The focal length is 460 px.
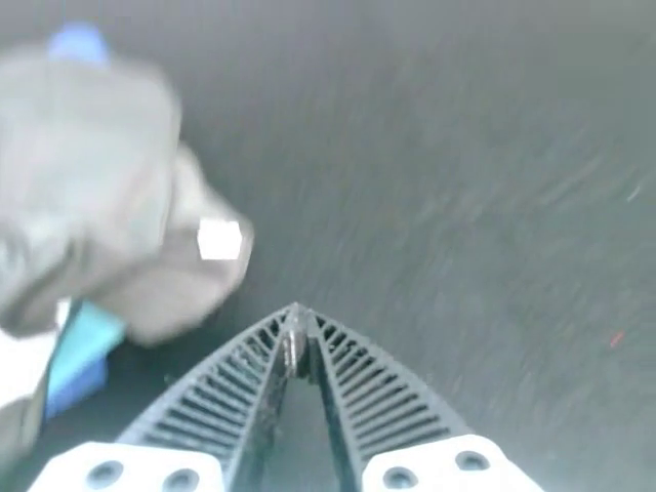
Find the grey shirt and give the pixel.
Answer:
(93,205)

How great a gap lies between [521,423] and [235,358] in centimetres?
10.8

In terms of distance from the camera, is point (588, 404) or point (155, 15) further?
point (155, 15)

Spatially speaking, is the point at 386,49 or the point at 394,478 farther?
the point at 386,49

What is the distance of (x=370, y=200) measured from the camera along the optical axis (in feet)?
0.686

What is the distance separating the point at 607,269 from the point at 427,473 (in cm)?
14.6

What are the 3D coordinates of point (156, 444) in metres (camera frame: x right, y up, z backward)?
(-0.032, -0.035, -0.081)

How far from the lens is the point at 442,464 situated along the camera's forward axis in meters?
0.075

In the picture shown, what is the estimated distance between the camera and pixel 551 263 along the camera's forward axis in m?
0.187

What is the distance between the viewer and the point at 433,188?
0.687 ft

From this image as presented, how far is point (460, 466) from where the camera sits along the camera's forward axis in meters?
0.076

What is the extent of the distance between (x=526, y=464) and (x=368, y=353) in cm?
8.7

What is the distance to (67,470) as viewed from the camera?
0.072 m

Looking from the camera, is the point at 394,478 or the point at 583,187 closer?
the point at 394,478

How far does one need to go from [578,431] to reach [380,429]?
4.17 inches

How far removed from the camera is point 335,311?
18.5cm

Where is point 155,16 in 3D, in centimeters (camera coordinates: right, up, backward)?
(-11.4, 14.3, -28.8)

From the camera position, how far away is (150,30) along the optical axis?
0.282 metres
